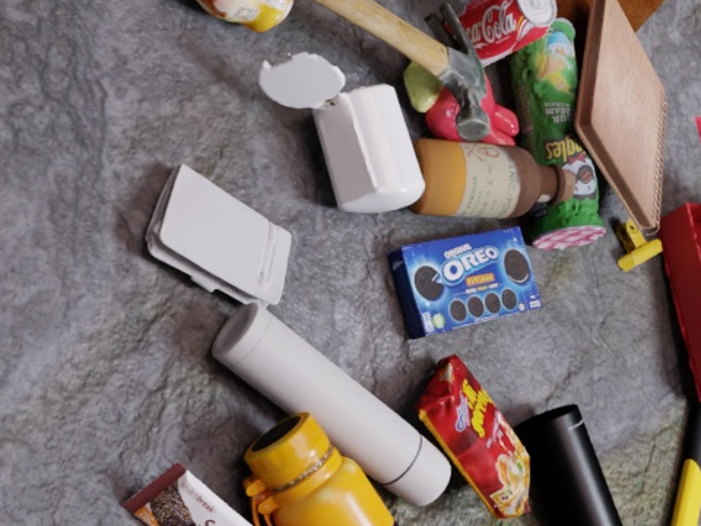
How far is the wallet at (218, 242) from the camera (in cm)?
105.2
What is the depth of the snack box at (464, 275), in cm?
121.6
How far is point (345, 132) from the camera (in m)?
1.079
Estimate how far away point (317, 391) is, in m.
1.040
